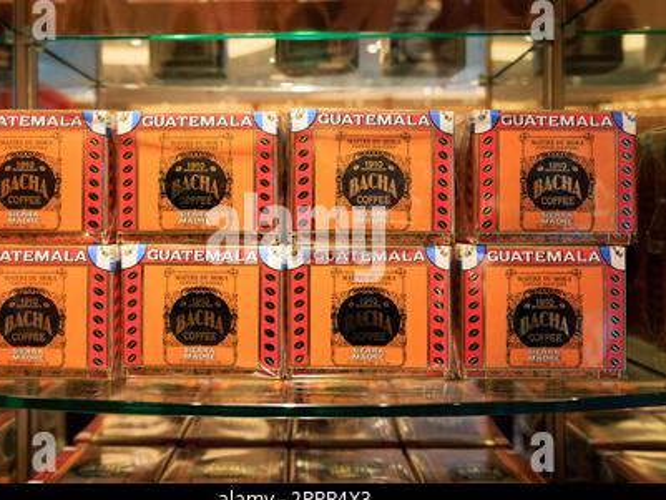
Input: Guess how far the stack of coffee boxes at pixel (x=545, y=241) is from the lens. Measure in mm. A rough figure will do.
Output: Somewhere near 959mm.
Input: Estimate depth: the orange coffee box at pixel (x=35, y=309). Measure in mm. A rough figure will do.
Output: The depth is 958mm.
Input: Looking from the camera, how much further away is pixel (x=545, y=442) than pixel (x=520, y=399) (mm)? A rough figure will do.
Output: Depth difference is 234mm.
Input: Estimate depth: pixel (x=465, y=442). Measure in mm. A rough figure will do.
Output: It's about 1130mm away.
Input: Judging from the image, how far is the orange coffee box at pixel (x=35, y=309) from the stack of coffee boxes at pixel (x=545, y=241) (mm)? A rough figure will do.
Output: About 441mm, straight-line.
